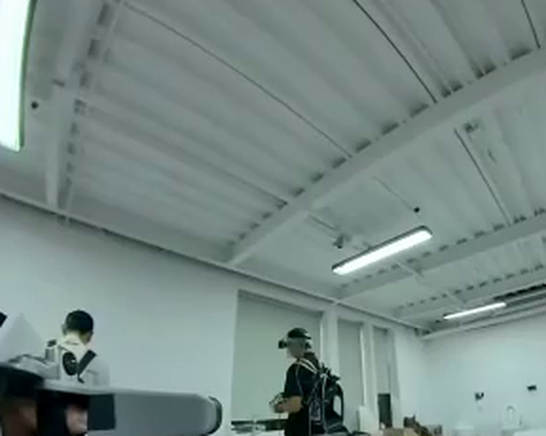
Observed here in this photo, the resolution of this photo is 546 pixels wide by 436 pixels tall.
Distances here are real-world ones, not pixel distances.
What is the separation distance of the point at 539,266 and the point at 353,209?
333.2 centimetres

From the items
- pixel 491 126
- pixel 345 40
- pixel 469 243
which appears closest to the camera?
pixel 345 40

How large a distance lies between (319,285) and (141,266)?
92.59 inches

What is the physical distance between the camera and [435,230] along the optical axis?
9.259 feet

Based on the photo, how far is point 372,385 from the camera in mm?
3999

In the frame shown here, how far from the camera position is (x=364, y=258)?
275.5 centimetres

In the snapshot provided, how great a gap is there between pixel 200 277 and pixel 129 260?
79.0cm

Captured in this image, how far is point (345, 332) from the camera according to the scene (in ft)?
14.495

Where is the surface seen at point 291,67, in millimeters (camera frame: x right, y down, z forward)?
(73, -891, 1710)

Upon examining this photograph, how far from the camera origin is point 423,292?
4.111m

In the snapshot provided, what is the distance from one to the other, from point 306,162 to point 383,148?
63.6 cm

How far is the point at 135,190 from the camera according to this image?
107.65 inches

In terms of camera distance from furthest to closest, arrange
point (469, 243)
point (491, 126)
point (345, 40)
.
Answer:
point (469, 243) → point (491, 126) → point (345, 40)

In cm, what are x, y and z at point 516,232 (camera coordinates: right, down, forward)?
(259.9, 1.2, 244.8)

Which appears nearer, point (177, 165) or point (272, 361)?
point (177, 165)

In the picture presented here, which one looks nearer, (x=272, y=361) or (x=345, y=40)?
(x=345, y=40)

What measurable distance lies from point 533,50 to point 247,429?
419.3 cm

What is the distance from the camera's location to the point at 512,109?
156.1 centimetres

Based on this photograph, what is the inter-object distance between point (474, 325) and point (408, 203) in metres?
3.287

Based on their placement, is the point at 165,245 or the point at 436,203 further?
the point at 165,245

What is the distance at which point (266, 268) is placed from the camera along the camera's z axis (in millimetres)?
3697

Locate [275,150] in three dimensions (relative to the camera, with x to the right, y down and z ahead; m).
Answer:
(0.013, -0.506, 2.254)

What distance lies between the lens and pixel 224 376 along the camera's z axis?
115.01 inches
